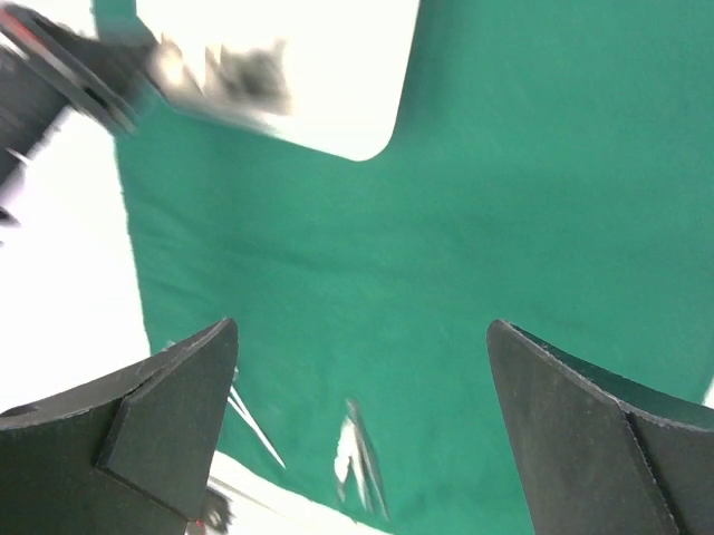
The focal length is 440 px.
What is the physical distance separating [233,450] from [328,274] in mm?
318

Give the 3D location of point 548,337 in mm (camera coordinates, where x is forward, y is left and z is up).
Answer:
(336, -140, -48)

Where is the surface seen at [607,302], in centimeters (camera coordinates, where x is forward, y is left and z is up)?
(30.9, -17.1, -2.0)

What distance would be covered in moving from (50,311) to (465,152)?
73.2 cm

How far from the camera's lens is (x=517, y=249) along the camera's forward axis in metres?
0.328

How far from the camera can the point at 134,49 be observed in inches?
14.04

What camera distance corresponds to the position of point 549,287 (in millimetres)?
325

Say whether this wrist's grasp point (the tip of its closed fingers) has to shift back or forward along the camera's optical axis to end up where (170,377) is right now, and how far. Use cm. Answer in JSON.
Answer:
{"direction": "back", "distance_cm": 5.2}

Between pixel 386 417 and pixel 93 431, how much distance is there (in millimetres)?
390

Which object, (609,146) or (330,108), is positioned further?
(330,108)

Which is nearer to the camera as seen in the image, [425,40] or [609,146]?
[609,146]

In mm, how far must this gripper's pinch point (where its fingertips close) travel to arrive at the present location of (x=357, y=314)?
267

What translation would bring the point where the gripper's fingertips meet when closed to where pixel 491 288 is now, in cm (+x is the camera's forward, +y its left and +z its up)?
(19.7, -10.0, 0.7)

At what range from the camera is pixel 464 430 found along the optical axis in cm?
39.7

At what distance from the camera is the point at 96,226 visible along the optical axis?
578mm

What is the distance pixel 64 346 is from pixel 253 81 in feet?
2.010

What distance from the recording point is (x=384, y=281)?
39.1 cm

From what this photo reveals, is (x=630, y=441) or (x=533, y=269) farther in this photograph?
(x=533, y=269)

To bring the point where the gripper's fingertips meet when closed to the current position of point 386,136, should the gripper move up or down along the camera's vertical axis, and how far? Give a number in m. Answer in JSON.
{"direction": "up", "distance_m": 0.123}

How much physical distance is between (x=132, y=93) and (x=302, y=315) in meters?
0.248

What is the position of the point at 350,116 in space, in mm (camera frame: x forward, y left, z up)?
(348, 12, 125)

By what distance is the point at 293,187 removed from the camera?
1.336 ft

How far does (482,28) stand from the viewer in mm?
295

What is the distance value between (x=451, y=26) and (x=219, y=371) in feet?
0.936

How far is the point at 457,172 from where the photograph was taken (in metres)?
0.332

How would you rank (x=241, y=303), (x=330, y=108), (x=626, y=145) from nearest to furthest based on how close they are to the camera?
(x=626, y=145) → (x=330, y=108) → (x=241, y=303)

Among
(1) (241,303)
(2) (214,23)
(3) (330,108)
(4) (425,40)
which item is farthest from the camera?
(1) (241,303)
